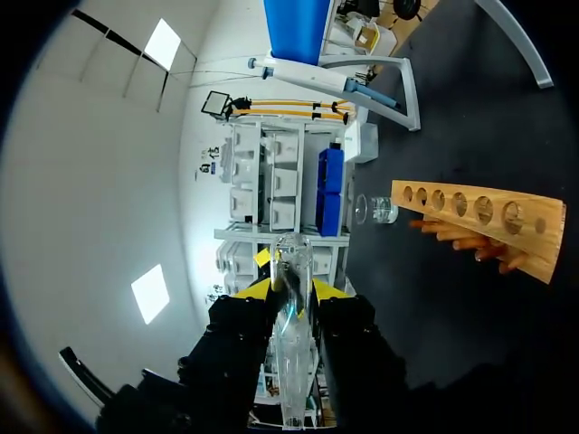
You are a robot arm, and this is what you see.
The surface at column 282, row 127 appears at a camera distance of one hundred ninety-nine centimetres.
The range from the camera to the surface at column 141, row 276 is one hundred fifty-five centimetres.
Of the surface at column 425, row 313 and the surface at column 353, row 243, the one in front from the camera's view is the surface at column 425, row 313.
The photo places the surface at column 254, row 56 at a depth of two hundred four centimetres.
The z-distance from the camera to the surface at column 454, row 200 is twelve centimetres.
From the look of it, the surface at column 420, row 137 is twenty-seven centimetres from the camera.
